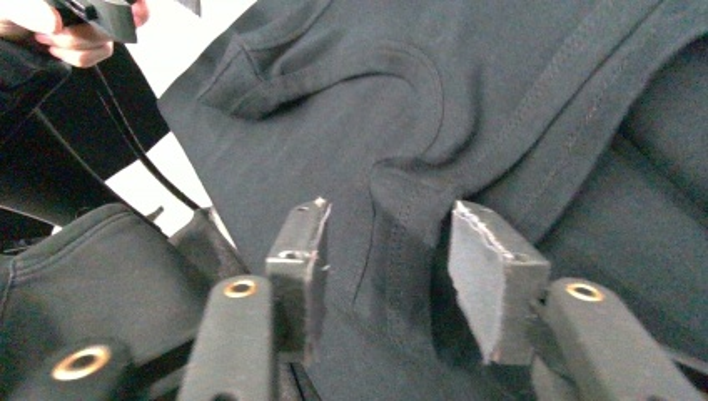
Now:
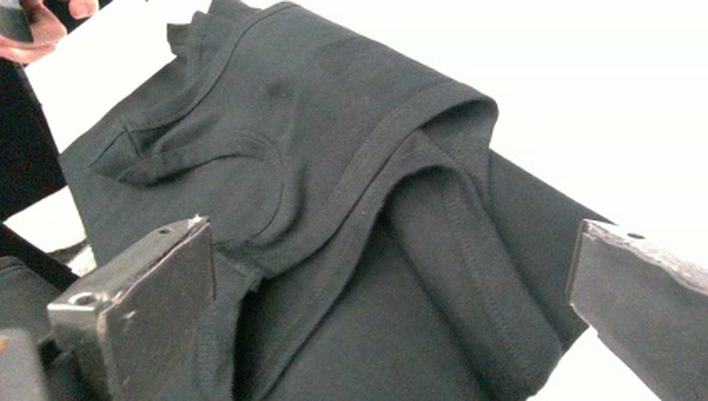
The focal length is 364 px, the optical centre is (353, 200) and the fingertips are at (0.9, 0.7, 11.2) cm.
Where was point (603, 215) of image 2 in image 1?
out of view
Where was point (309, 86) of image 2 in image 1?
out of view
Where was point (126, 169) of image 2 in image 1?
[242, 96]
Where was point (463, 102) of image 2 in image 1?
out of view
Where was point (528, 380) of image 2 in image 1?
out of view
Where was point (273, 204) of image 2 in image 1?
[432, 120]
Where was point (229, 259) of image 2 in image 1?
[410, 174]
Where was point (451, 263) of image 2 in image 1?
out of view
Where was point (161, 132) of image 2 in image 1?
[278, 53]
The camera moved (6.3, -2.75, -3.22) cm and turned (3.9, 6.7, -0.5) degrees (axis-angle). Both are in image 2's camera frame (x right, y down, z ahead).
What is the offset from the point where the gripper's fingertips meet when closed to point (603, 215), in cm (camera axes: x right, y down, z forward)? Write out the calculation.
Match in image 1: out of view, so can't triangulate
Estimated depth ≈ 15.4 cm
Right of the camera = (x − centre x) × depth ÷ focal length = (603 − 353) × 15.4 ÷ 364 = 10.6 cm
Down from the camera = (y − centre y) × depth ÷ focal length = (215 − 200) × 15.4 ÷ 364 = 0.6 cm
Offset = (right, down, depth) − fingertips = (10.6, 0.6, 15.4) − (0.9, 0.7, 11.2) = (9.7, -0.1, 4.2) cm
Between the fingers? no
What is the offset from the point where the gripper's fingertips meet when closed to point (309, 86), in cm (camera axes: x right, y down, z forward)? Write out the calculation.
Match in image 1: out of view, so can't triangulate
Estimated depth ≈ 20.2 cm
Right of the camera = (x − centre x) × depth ÷ focal length = (309 − 353) × 20.2 ÷ 364 = -2.4 cm
Down from the camera = (y − centre y) × depth ÷ focal length = (86 − 200) × 20.2 ÷ 364 = -6.3 cm
Offset = (right, down, depth) − fingertips = (-2.4, -6.3, 20.2) − (0.9, 0.7, 11.2) = (-3.3, -7.0, 9.0) cm
Between the fingers? no
